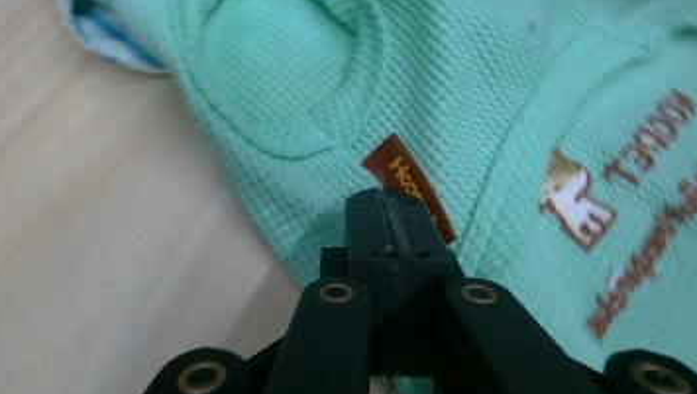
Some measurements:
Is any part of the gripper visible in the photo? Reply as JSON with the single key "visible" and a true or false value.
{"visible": true}
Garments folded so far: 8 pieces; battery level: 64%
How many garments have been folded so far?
8 pieces
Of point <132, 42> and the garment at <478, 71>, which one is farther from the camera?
Point <132, 42>
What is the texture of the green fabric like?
It has a bumpy, waffle-like texture of small raised dots.
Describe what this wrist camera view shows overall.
A black gripper with its jaws together is positioned over a mint-green piece of fabric lying on a pale wood-grain surface. The fabric has a brown tag near the gripper tip, and brown lettering and a small animal design on the right.
